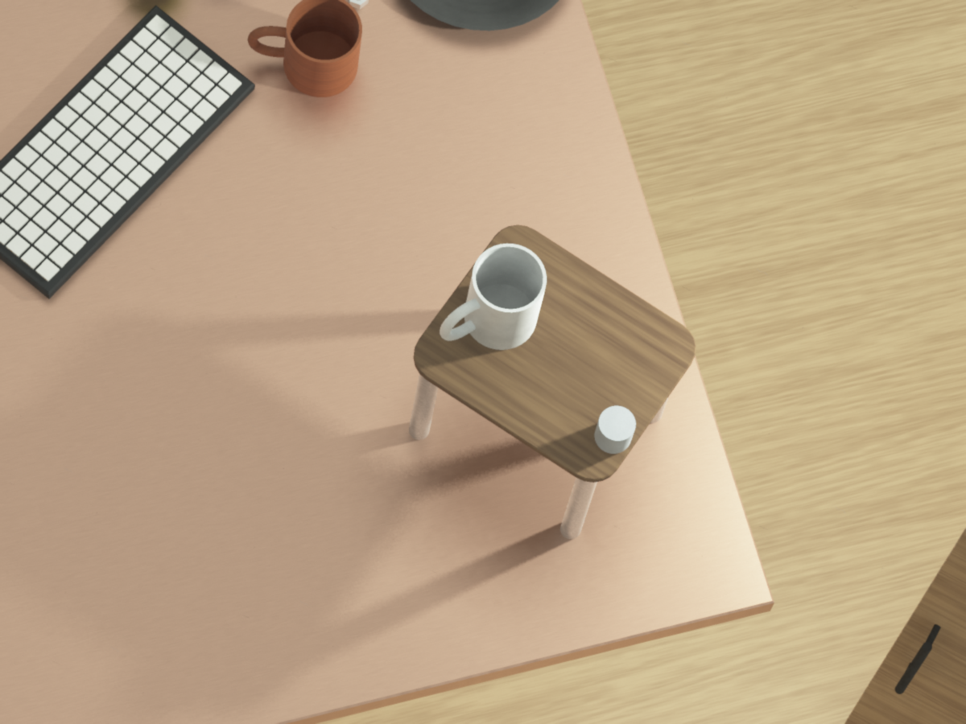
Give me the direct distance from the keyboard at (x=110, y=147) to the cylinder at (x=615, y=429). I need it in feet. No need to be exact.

It comes to 2 ft.

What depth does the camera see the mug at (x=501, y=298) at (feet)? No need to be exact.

11 ft or so.

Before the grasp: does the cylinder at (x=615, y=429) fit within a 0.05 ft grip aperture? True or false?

False.

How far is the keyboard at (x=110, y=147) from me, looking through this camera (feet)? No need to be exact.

I'd say 12 ft.

